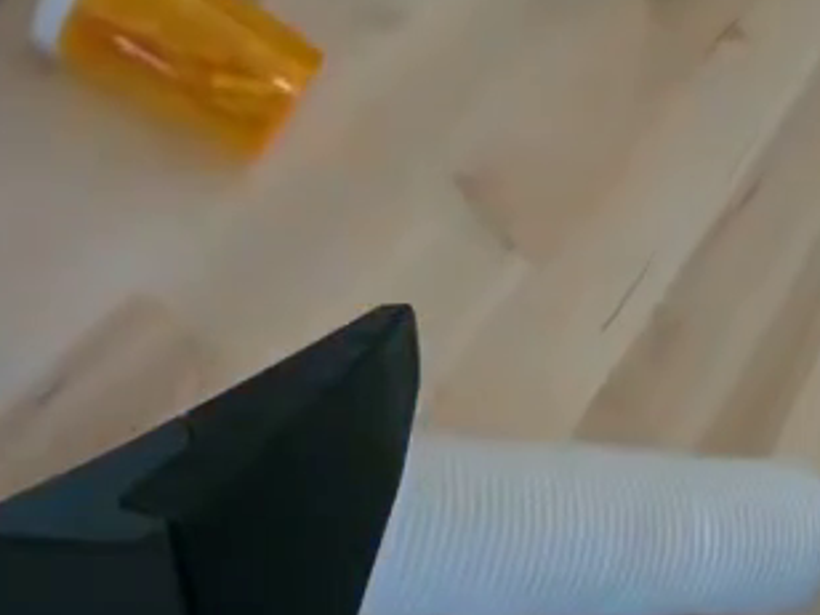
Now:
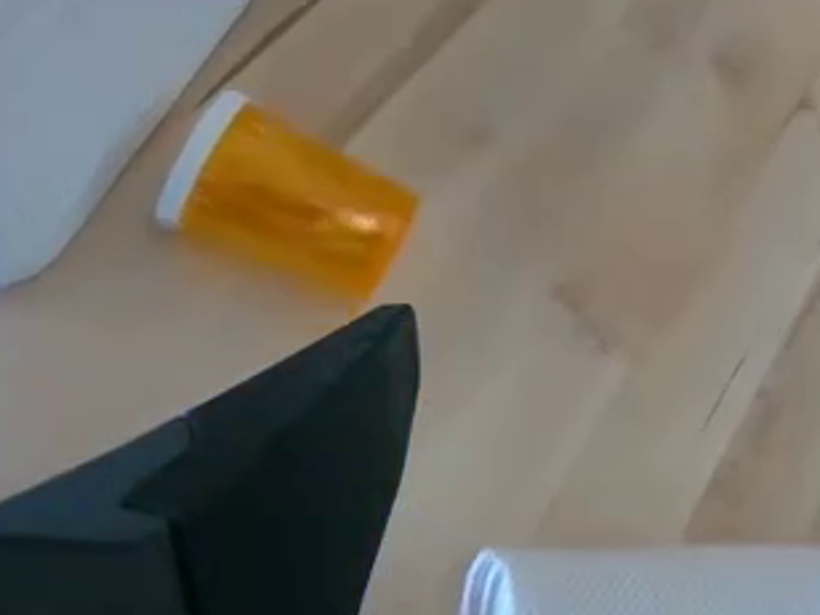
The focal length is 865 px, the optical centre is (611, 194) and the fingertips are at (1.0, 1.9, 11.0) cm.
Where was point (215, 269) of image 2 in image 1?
[92, 106]
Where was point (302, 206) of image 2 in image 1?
[197, 54]
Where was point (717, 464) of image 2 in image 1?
[611, 372]
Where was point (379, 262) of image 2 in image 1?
[275, 121]
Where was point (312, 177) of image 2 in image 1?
[211, 20]
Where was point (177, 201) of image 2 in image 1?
[53, 24]
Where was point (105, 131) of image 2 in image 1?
out of view
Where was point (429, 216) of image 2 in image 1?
[332, 82]
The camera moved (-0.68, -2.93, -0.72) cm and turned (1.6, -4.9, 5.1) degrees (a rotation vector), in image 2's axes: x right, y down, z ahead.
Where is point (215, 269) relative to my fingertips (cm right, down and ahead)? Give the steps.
Match in image 1: (92, 106)
Lens distortion: small
Without the rotation = (92, 106) rotated by (-1.6, 4.9, -5.1) degrees = (184, 175)
Shift in y = 175 - 269 = -94 px
Pixels from centre = 175 - 194 = -19 px
Depth = (focal length × move down - pixels from centre × move ahead) / shift = (865 × (-2.93) - (-19) × (-0.72)) / (-94) = (-2534.45 - 13.68) / (-94) = -2548.13 / (-94) = 27.1 cm
Right of the camera = (x - centre x) × depth / focal length = (215 - 611) × 27.1 / 865 = -12.4 cm
Down from the camera = (y - centre y) × depth / focal length = (269 - 194) × 27.1 / 865 = 2.3 cm
From the fingertips = (right, down, depth) - fingertips = (-12.4, 2.3, 27.1) - (1.0, 1.9, 11.0) = (-13.4, 0.4, 16.1) cm
Would closing now pinch that exact spot? no
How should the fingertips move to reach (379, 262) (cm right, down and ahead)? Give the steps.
Match in image 1: (275, 121)
Lens distortion: small
Without the rotation = (275, 121) rotated by (-1.6, 4.9, -5.1) degrees = (354, 173)
Shift in y = 173 - 262 = -89 px
Pixels from centre = 173 - 194 = -21 px
Depth = (focal length × move down - pixels from centre × move ahead) / shift = (865 × (-2.93) - (-21) × (-0.72)) / (-89) = (-2534.45 - 15.12) / (-89) = -2549.57 / (-89) = 28.6 cm
Right of the camera = (x - centre x) × depth / focal length = (379 - 611) × 28.6 / 865 = -7.7 cm
Down from the camera = (y - centre y) × depth / focal length = (262 - 194) × 28.6 / 865 = 2.2 cm
From the fingertips = (right, down, depth) - fingertips = (-7.7, 2.2, 28.6) - (1.0, 1.9, 11.0) = (-8.7, 0.3, 17.6) cm
Would closing now pinch that exact spot? no
